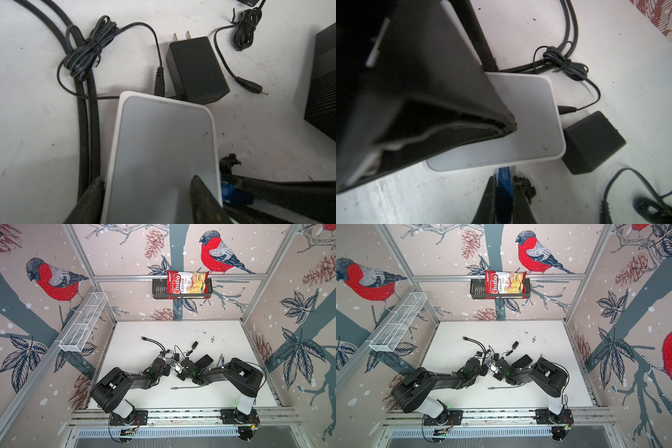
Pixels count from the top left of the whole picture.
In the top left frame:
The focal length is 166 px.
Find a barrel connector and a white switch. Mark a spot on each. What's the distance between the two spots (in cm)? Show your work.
Barrel connector: pixel (159, 80), depth ≈ 13.4 cm
White switch: pixel (162, 144), depth ≈ 10.3 cm
Offset across the image ≈ 3.8 cm
Depth offset = 13.4 − 10.3 = 3.1 cm
Straight-line distance = √(offset across the image² + depth offset²) = √(3.8² + 3.1²) = 4.9 cm
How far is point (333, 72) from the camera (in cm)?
16.6
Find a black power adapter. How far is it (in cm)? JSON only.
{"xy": [197, 70], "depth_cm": 13.2}
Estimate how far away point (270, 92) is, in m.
0.170
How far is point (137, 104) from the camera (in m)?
0.109
